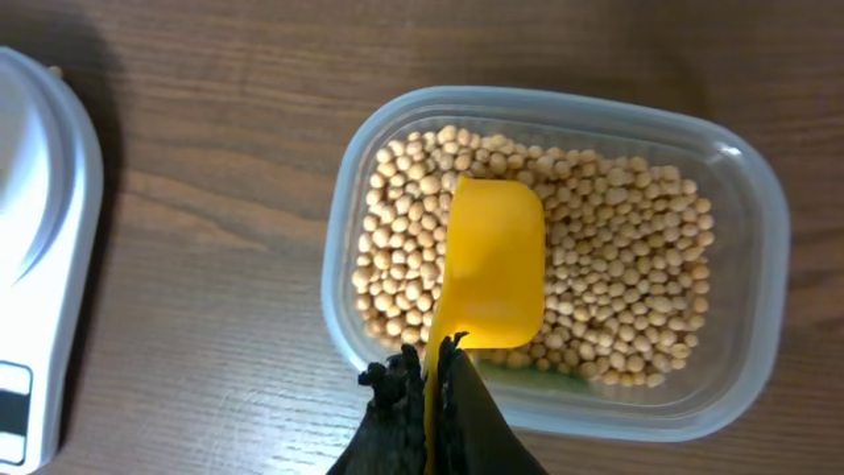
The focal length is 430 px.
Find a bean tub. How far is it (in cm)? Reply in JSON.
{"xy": [745, 264], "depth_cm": 15.3}
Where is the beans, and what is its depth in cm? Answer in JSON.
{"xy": [620, 290], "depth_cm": 17.7}
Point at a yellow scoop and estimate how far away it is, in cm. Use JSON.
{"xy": [495, 269], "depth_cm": 14.5}
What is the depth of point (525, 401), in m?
0.157
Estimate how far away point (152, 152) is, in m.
0.241
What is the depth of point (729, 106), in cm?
22.0
